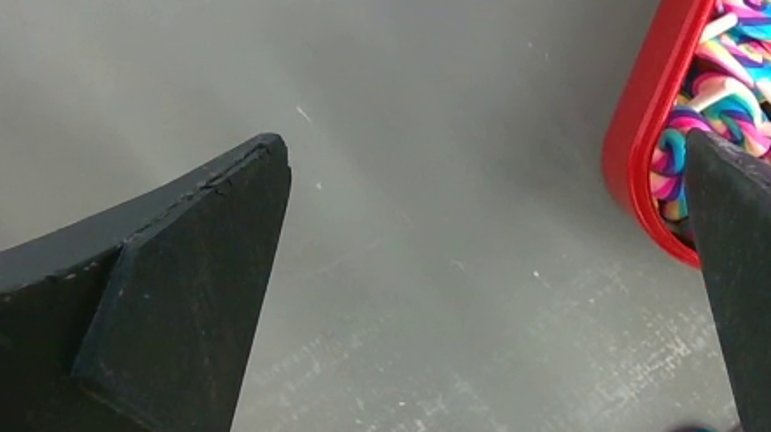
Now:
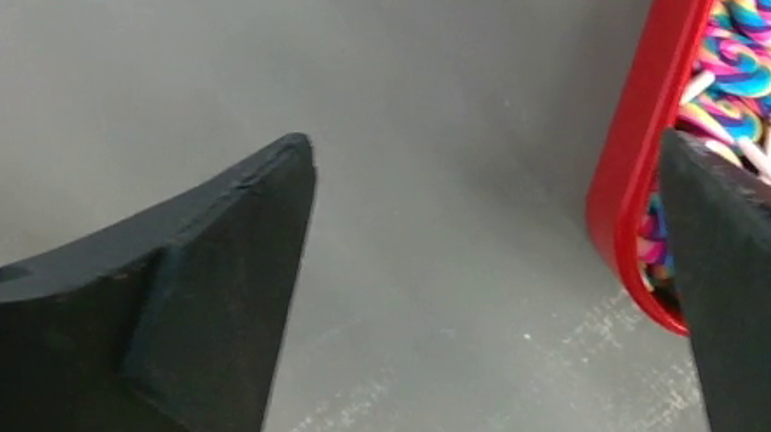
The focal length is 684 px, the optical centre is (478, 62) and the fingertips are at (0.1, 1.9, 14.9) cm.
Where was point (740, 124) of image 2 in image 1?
[760, 67]
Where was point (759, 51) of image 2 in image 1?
out of view
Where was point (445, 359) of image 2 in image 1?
[454, 291]
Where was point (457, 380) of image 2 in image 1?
[464, 312]
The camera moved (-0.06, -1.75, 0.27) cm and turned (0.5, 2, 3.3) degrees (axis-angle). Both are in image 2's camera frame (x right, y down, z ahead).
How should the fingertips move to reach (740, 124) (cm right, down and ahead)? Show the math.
In image 1: (760, 67)
Lens distortion: small
Without the rotation = (760, 67) rotated by (-0.5, -2, -3.3) degrees = (732, 58)
Shift in y = 58 − 124 = -66 px
Pixels from centre = 58 − 62 = -4 px
Depth = (focal length × move down − pixels from centre × move ahead) ÷ shift = (684 × (-1.75) − (-4) × 0.27) ÷ (-66) = (-1197 − (-1.08)) ÷ (-66) = -1195.92 ÷ (-66) = 18.1 cm
Right of the camera = (x − centre x) × depth ÷ focal length = (740 − 478) × 18.1 ÷ 684 = 6.9 cm
Down from the camera = (y − centre y) × depth ÷ focal length = (124 − 62) × 18.1 ÷ 684 = 1.6 cm
From the fingertips = (right, down, depth) − fingertips = (6.9, 1.6, 18.1) − (0.1, 1.9, 14.9) = (6.8, -0.3, 3.2) cm
Between the fingers? no
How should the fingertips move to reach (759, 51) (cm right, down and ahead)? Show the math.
In image 1: out of view, so can't triangulate
Depth ≈ 19.3 cm
Right of the camera = (x − centre x) × depth ÷ focal length = (759 − 478) × 19.3 ÷ 684 = 7.9 cm
Down from the camera = (y − centre y) × depth ÷ focal length = (51 − 62) × 19.3 ÷ 684 = -0.3 cm
From the fingertips = (right, down, depth) − fingertips = (7.9, -0.3, 19.3) − (0.1, 1.9, 14.9) = (7.8, -2.2, 4.4) cm
Between the fingers? no
